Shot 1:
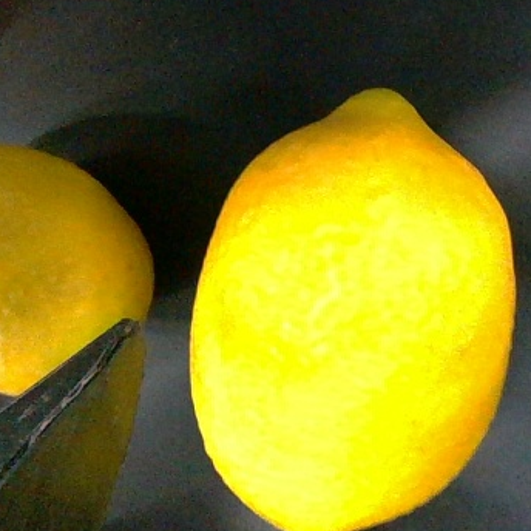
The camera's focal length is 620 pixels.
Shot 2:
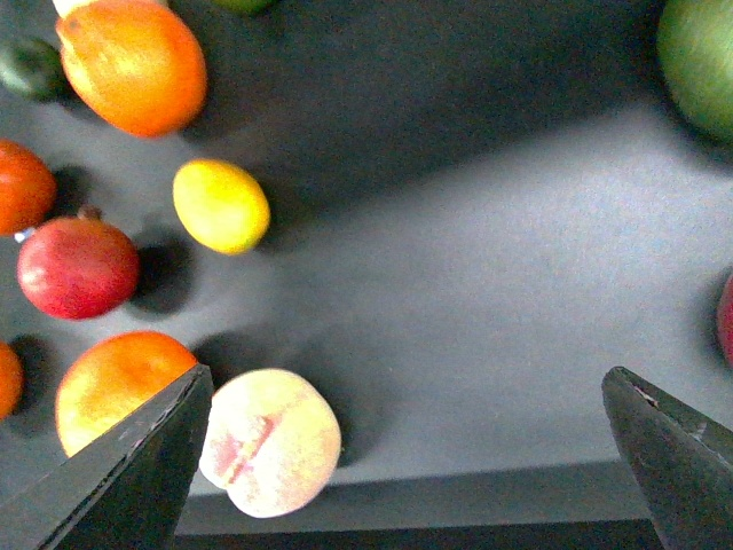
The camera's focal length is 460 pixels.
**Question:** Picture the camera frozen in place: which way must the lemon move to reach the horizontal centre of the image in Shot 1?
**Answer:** left

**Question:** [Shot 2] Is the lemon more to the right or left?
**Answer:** left

